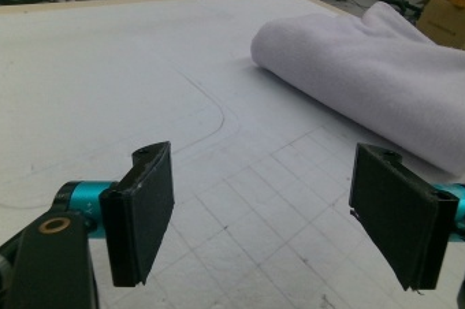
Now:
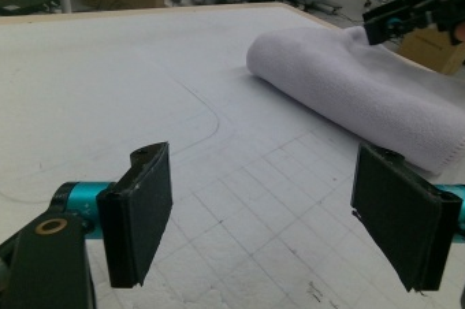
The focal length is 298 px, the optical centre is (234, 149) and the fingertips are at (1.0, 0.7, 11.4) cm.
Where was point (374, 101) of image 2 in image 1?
[388, 99]
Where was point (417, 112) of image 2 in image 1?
[438, 111]
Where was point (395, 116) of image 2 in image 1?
[413, 116]
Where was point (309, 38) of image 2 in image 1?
[318, 26]
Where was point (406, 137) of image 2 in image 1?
[425, 137]
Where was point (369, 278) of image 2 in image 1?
[388, 290]
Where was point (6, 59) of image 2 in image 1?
out of view
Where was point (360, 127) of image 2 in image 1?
[374, 124]
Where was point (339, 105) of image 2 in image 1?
[352, 100]
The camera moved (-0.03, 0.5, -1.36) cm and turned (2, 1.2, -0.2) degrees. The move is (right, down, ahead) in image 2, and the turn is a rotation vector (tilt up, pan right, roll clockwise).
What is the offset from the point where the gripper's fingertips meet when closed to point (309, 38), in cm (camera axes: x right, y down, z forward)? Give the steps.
Same point in image 1: (318, 26)
Lens distortion: small
Corrected for the turn = (318, 26) rotated by (-2, -1.2, 0.2) degrees = (311, 39)
Shift in x = 311 - 309 = 2 px, too small to triangulate
Estimated depth ~ 27.5 cm
Right of the camera = (x - centre x) * depth / focal length = (309 - 234) * 27.5 / 298 = 6.9 cm
Down from the camera = (y - centre y) * depth / focal length = (38 - 149) * 27.5 / 298 = -10.2 cm
Offset = (right, down, depth) - fingertips = (6.9, -10.2, 27.5) - (1.0, 0.7, 11.4) = (5.9, -10.9, 16.1) cm
Between the fingers? no
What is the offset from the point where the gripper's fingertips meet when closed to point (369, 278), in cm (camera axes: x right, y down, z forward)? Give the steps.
Same point in image 1: (388, 290)
Lens distortion: small
Corrected for the turn = (388, 290) rotated by (-2, -1.2, 0.2) degrees = (382, 302)
Shift in y = 302 - 278 = 24 px
Pixels from centre = 302 - 149 = 153 px
Depth = (focal length * move down - pixels from centre * move ahead) / shift = (298 * 0.5 - 153 * (-1.36)) / 24 = (149 - (-208.08)) / 24 = 357.08 / 24 = 14.9 cm
Right of the camera ~ 6.9 cm
Down from the camera ~ 6.5 cm
Offset = (right, down, depth) - fingertips = (6.9, 6.5, 14.9) - (1.0, 0.7, 11.4) = (5.9, 5.8, 3.5) cm
Between the fingers? no
